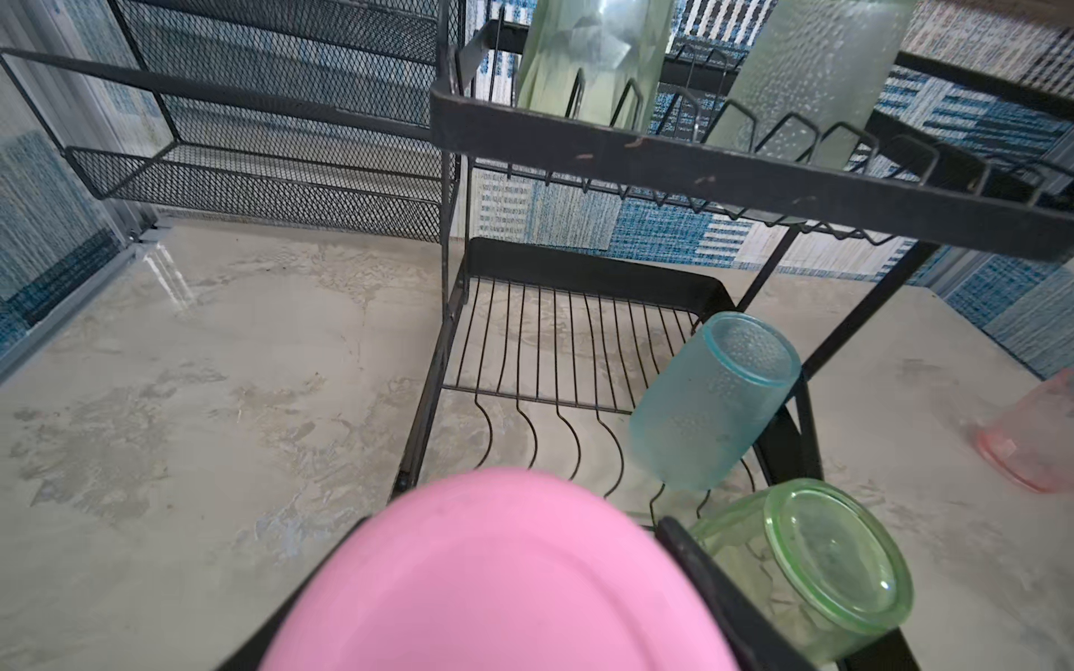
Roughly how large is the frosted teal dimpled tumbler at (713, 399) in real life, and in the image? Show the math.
Actual span ~ 12.9 cm
Edge pixels: (653, 472), (772, 328)
Span in pixels = sqrt((772 - 653)**2 + (472 - 328)**2) = 187 px
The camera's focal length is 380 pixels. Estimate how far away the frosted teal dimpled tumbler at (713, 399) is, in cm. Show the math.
Distance = focal length * actual span / span in pixels = 380 * 12.9 / 187 = 26.2 cm
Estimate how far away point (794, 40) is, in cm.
17.9
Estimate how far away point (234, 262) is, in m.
0.432
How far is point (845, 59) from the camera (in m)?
0.170
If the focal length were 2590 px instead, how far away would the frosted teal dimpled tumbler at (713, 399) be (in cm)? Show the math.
Distance = focal length * actual span / span in pixels = 2590 * 12.9 / 187 = 178.7 cm
